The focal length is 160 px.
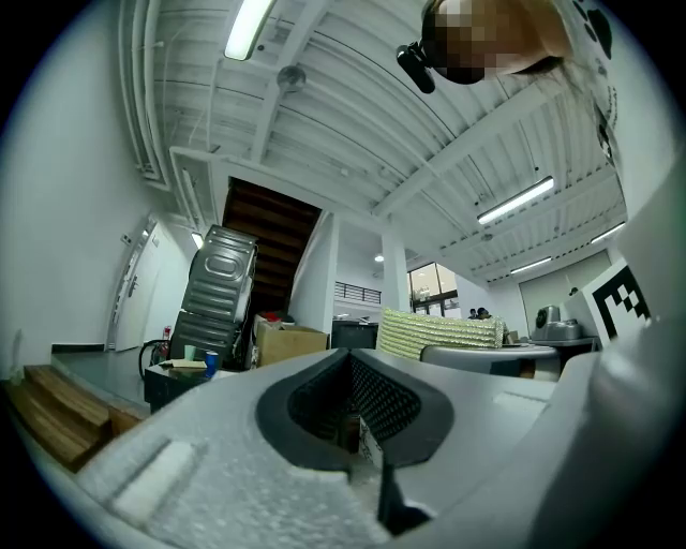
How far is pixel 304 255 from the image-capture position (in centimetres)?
262.0

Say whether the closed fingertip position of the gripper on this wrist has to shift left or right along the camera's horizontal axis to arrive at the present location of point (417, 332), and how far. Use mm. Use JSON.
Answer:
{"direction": "right", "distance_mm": 57}

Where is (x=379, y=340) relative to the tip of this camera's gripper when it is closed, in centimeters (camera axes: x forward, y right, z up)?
(4.9, 2.8, -2.0)

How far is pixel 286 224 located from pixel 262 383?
235.1 centimetres

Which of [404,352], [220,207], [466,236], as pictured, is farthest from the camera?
[466,236]

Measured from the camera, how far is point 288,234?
236.3cm

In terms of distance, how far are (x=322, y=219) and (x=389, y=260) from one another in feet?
3.744

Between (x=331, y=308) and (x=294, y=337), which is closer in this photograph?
(x=294, y=337)

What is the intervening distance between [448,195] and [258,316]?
118.48 inches

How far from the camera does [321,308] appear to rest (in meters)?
1.680

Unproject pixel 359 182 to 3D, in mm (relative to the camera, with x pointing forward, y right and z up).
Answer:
(1880, 178, 1096)

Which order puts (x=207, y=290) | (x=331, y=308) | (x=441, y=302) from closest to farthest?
(x=207, y=290), (x=331, y=308), (x=441, y=302)

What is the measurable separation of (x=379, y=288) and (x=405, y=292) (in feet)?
10.568

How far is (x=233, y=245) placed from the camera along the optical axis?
1.341 meters

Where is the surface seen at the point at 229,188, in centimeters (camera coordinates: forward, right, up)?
(162.8, -142.8, 101.6)

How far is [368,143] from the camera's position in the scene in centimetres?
139.7

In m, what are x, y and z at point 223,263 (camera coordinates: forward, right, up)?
(1.253, -1.094, 0.062)

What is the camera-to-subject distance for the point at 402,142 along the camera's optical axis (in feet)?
3.753

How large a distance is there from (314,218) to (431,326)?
2309 mm

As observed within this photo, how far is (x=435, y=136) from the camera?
1.226 metres

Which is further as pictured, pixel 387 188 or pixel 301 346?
pixel 387 188

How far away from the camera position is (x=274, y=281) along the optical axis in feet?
8.891

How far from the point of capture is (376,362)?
3.55 inches

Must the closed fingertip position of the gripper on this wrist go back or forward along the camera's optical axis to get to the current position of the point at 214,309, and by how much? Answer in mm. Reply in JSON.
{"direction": "forward", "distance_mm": 1005}

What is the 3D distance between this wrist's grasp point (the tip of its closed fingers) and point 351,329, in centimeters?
177.2

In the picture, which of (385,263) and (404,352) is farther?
(385,263)

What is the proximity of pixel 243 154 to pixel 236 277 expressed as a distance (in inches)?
55.21
